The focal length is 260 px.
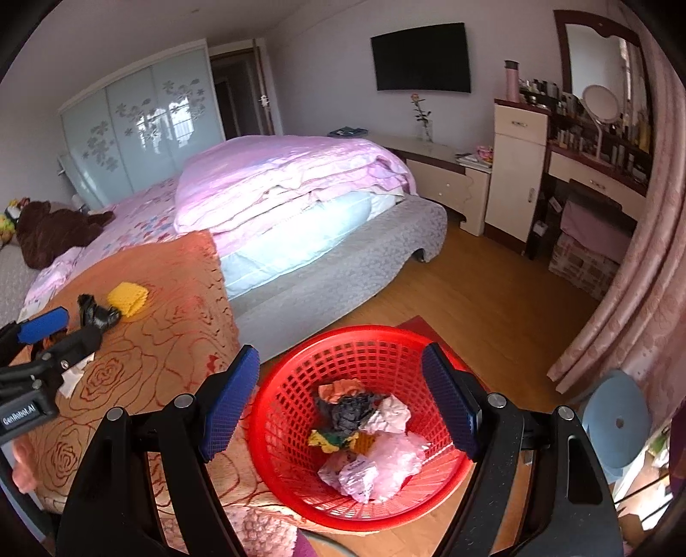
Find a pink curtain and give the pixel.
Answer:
[642,257]

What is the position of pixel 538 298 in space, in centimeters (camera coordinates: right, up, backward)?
(88.4, -7.6, -93.9)

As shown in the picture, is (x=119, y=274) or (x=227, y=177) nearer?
(x=119, y=274)

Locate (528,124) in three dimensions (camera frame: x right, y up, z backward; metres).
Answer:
(0.835, 0.704, -0.793)

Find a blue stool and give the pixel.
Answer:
(618,420)

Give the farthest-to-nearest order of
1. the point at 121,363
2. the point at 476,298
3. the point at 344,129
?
the point at 344,129 > the point at 476,298 > the point at 121,363

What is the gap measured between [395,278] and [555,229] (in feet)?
3.083

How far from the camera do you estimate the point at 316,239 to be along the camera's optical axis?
0.876 metres

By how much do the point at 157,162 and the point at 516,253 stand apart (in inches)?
156.98

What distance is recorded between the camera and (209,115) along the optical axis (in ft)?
8.939

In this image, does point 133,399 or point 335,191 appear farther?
point 335,191

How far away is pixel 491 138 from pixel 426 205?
0.886 m

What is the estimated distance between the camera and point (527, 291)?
983mm

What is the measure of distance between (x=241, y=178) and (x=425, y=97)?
160.0 centimetres

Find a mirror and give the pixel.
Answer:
[600,137]

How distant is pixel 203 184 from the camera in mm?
747

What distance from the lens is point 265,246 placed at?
79.1 cm

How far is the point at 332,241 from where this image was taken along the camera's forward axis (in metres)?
0.919

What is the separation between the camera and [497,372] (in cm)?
73.1

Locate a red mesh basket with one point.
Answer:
(295, 449)

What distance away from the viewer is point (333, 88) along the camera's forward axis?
232.4 centimetres
